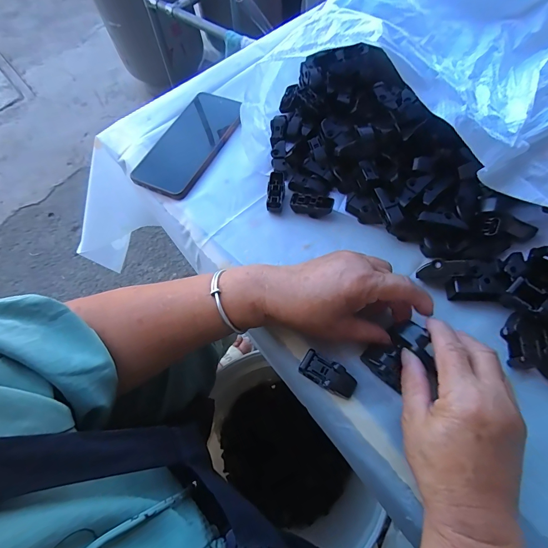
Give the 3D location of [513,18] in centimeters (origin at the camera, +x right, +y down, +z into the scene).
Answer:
(21.8, -23.2, 30.4)

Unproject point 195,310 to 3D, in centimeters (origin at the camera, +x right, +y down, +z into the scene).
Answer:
(-6.6, 3.1, 28.0)

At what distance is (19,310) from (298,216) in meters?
0.269

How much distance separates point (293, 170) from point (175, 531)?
14.02 inches

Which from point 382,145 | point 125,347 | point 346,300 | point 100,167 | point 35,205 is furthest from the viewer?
point 35,205

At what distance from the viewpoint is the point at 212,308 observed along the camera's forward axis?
28.0cm

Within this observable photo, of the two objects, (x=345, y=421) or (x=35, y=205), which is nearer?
(x=345, y=421)

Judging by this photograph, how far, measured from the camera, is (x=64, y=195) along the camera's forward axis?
1.150m

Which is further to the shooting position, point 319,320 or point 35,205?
point 35,205

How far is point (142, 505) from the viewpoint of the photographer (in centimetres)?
23.5

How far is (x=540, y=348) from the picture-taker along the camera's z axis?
0.278m

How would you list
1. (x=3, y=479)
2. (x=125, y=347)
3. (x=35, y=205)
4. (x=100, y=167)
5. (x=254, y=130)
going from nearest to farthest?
(x=3, y=479)
(x=125, y=347)
(x=254, y=130)
(x=100, y=167)
(x=35, y=205)

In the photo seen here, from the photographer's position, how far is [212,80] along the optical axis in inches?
19.04

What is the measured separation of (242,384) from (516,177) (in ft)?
1.690

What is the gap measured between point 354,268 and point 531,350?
167mm

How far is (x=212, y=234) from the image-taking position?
0.370 metres

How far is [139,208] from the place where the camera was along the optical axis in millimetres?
534

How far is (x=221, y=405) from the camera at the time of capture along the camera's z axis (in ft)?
1.976

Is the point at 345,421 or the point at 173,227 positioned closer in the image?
the point at 345,421

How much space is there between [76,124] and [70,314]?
51.97 inches

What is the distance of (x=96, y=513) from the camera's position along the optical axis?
204mm

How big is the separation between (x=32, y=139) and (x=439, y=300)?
1.525m

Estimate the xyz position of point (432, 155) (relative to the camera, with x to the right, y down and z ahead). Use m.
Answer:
(0.163, -0.121, 0.342)
